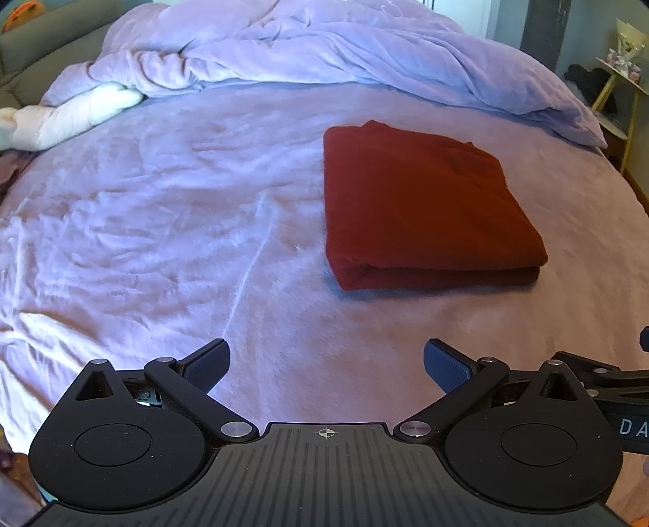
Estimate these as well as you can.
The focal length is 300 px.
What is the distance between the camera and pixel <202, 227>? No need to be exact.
33 cm
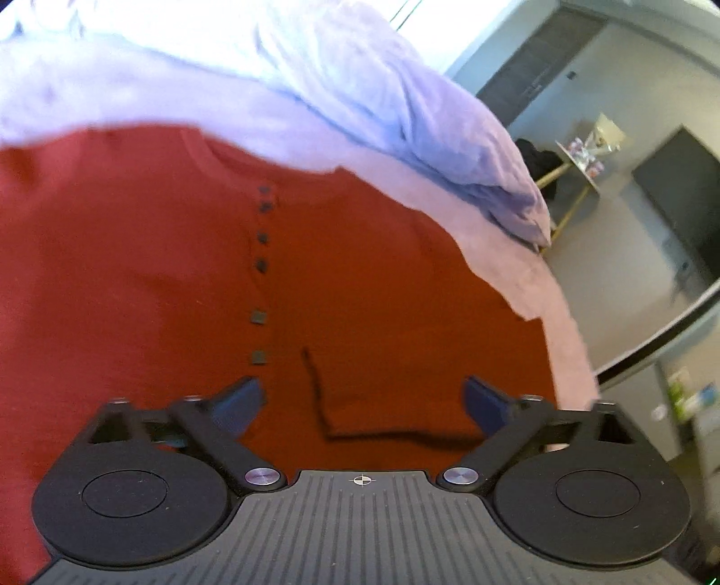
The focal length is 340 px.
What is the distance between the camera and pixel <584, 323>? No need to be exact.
158 cm
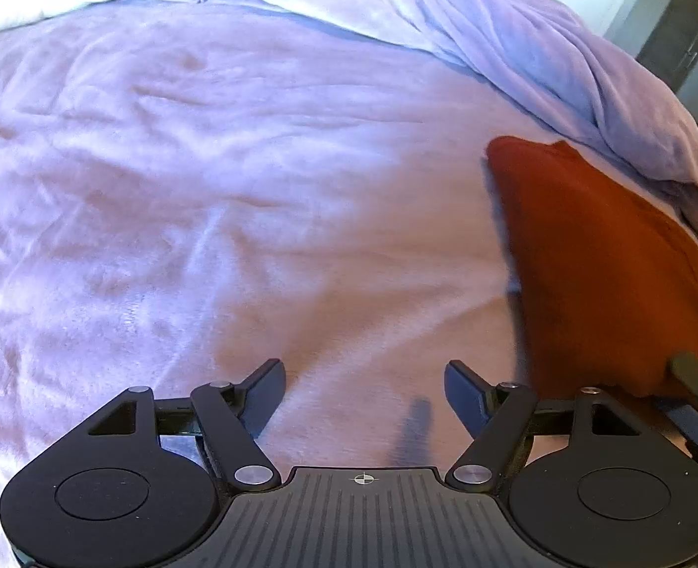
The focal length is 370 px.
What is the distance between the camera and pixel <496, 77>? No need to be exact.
41 cm
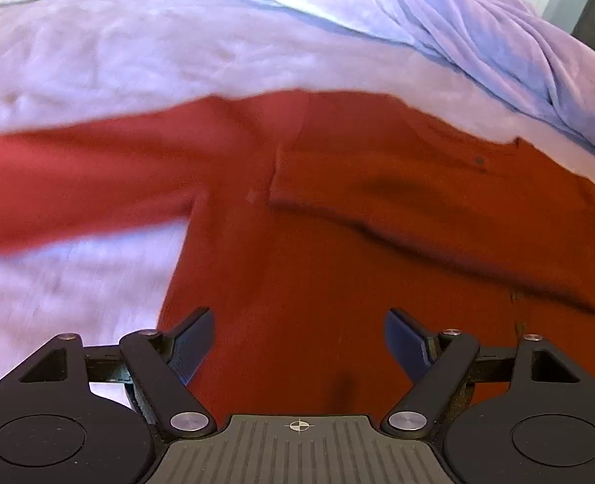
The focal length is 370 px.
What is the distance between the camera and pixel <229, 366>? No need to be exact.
17 cm
